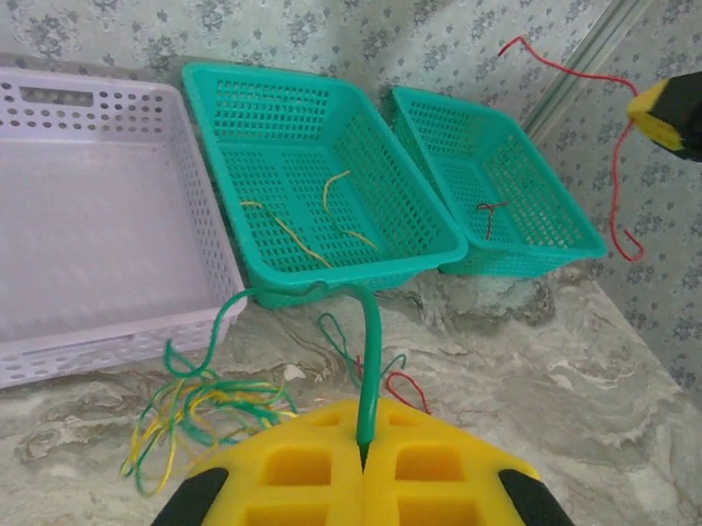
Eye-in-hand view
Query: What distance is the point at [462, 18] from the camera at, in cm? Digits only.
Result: 65.5
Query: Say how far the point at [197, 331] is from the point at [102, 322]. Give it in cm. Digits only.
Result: 9.7
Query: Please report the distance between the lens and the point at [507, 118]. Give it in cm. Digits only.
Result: 78.8
